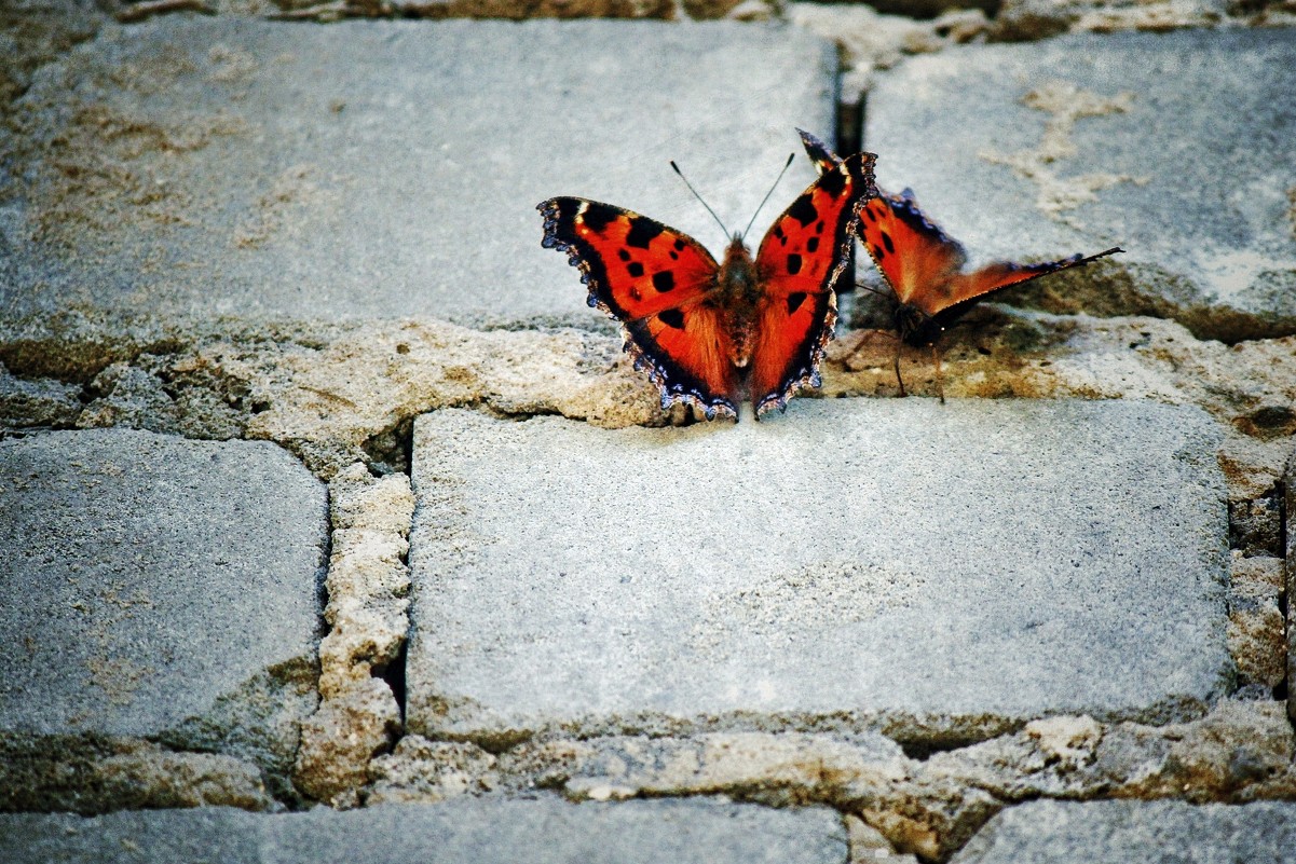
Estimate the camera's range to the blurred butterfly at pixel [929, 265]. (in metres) 0.298 metres
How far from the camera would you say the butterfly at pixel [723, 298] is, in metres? 0.296 metres
